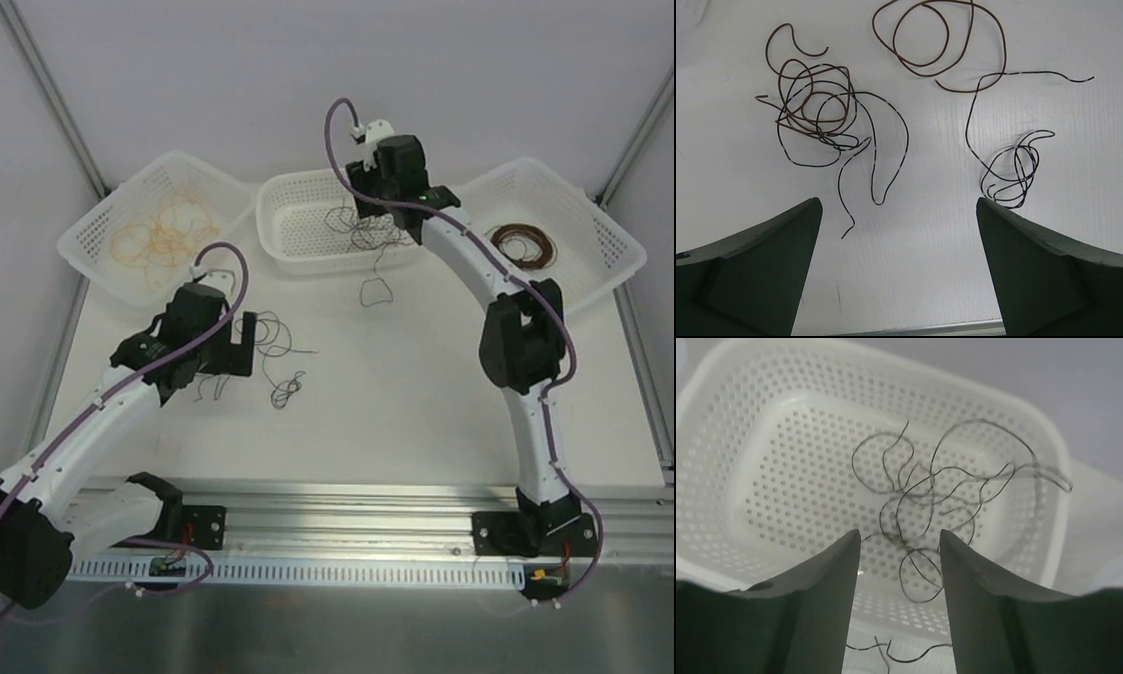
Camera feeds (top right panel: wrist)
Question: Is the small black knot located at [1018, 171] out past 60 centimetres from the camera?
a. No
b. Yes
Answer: a. No

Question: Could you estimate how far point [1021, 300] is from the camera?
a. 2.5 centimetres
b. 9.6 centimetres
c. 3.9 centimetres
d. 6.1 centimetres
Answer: b. 9.6 centimetres

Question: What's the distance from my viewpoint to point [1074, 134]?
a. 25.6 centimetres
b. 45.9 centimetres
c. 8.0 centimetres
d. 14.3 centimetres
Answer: a. 25.6 centimetres

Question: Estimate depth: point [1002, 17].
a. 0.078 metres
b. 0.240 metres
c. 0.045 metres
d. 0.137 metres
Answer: b. 0.240 metres

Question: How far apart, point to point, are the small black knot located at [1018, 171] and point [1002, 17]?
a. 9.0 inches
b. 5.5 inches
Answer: b. 5.5 inches

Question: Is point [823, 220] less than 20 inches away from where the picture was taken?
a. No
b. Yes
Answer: b. Yes

